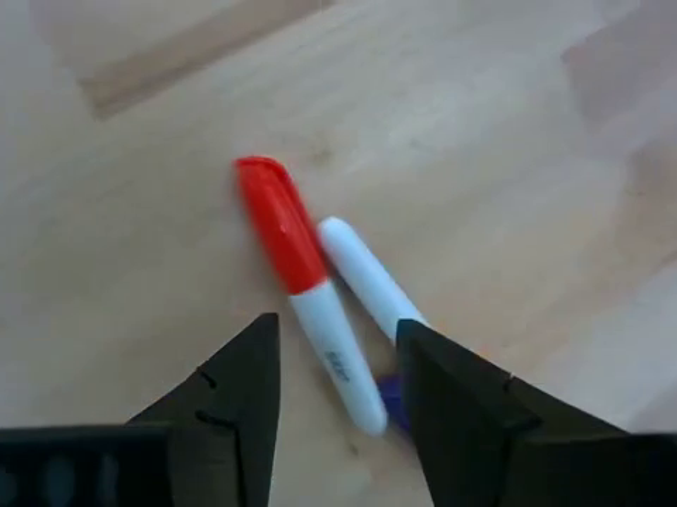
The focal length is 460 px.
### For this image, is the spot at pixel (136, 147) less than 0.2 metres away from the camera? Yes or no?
Yes.

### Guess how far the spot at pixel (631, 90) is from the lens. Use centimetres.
16.5 centimetres.

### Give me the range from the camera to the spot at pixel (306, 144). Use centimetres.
12.8 centimetres.

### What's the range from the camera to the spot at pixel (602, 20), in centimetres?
15.8 centimetres.

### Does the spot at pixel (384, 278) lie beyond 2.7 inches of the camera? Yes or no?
Yes.

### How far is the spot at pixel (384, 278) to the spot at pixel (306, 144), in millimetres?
44 millimetres.

